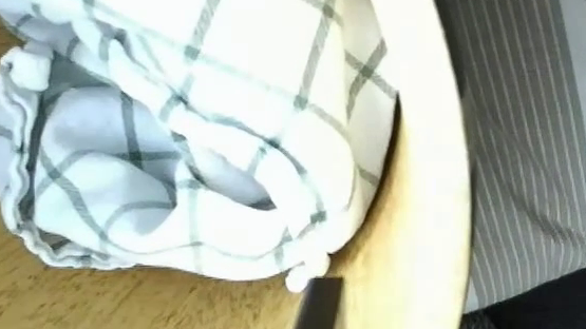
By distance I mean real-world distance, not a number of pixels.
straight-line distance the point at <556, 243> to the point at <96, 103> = 23 centimetres
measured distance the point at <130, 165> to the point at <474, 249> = 17 centimetres
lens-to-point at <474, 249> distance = 38 centimetres
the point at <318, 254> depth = 30 centimetres
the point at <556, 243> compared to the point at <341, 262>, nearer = the point at <341, 262>
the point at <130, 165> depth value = 32 centimetres
